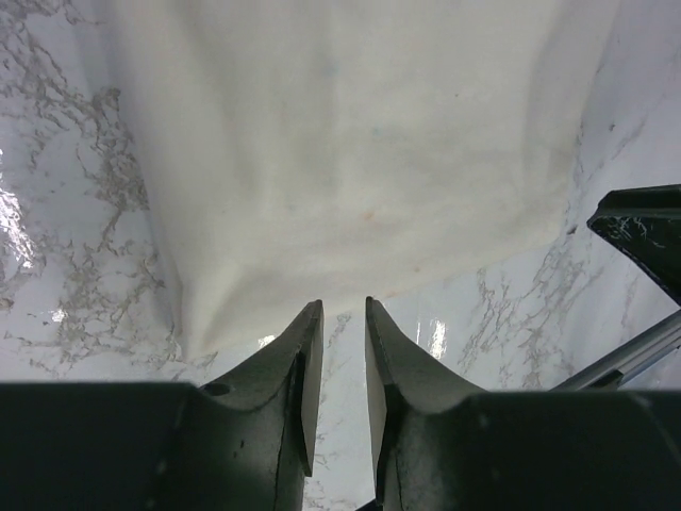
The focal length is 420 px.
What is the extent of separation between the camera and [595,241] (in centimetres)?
37.3

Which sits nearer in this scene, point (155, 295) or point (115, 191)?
point (115, 191)

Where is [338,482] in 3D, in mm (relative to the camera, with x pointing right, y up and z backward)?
(-6, -184, -339)

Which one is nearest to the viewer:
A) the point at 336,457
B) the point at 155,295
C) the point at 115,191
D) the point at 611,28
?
the point at 115,191

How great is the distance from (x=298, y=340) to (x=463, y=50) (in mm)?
177

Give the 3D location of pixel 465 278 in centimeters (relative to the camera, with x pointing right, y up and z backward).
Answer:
(8.5, -1.5, -29.7)

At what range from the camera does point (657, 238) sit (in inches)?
8.33

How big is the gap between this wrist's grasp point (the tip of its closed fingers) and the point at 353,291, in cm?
8.3

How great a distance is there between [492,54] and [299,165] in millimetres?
121

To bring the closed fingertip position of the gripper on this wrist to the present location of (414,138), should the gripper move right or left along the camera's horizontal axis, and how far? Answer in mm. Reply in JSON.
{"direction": "right", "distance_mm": 37}

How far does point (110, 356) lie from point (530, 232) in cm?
27.3

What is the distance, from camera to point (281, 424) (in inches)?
2.91

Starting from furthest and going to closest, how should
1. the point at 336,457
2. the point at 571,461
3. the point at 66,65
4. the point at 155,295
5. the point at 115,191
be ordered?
the point at 336,457, the point at 155,295, the point at 115,191, the point at 66,65, the point at 571,461

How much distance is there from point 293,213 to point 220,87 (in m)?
0.065

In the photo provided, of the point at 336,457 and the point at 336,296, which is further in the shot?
the point at 336,457

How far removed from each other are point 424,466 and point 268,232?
157 mm

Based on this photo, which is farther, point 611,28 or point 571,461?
point 611,28

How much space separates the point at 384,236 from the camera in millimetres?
231

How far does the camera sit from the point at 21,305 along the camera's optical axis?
0.522 feet

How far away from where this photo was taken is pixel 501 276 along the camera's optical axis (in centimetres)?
32.1

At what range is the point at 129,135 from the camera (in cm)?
15.2

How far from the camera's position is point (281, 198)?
0.195 meters

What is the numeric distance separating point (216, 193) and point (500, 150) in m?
0.168

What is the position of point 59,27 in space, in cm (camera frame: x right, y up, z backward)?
(-8.9, 7.2, -12.9)

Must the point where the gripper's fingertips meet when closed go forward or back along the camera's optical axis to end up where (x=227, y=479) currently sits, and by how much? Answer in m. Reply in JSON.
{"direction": "back", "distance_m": 0.096}

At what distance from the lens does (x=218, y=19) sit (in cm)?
14.9

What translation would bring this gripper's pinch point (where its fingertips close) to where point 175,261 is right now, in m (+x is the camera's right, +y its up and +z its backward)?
(-0.073, 0.017, -0.033)
